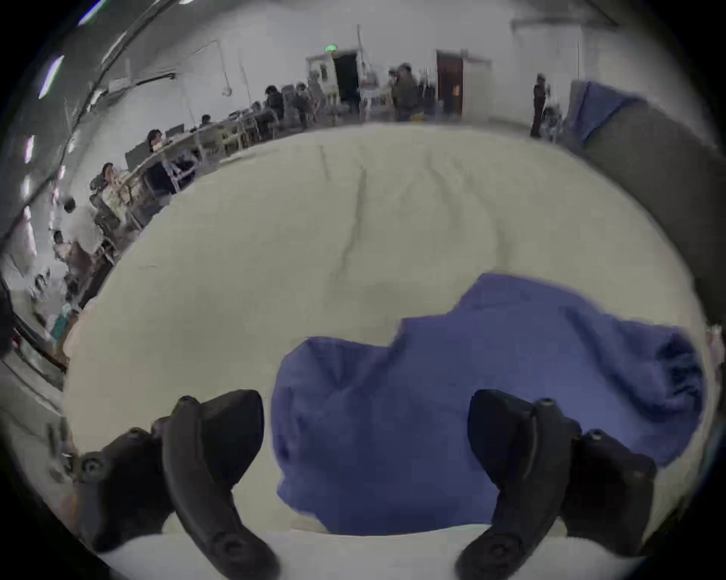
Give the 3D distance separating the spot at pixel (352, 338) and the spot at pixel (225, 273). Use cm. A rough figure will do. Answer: approximately 20 cm
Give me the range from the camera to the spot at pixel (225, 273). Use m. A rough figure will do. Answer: approximately 0.25 m
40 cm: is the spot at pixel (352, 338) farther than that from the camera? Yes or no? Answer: no
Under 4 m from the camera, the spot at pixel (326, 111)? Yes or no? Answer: yes
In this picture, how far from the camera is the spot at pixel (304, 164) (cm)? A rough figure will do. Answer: approximately 44 cm
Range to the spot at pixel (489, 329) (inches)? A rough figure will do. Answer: approximately 6 in
